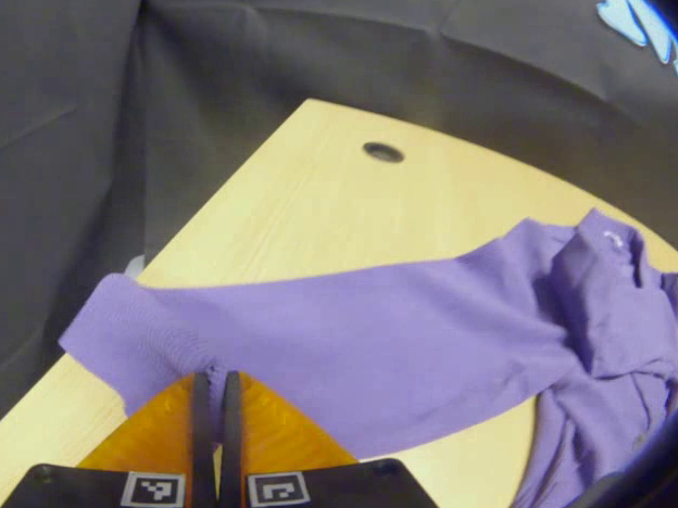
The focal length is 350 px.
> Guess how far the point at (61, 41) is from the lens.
Looks like 40.6 cm.
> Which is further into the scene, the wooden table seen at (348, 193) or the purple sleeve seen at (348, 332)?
The wooden table is further away.
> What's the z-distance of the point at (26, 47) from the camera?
33.3 cm or so.
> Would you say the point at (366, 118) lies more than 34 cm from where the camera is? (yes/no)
Yes.
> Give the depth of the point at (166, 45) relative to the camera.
60.7 cm or so.
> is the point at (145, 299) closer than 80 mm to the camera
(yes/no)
No.
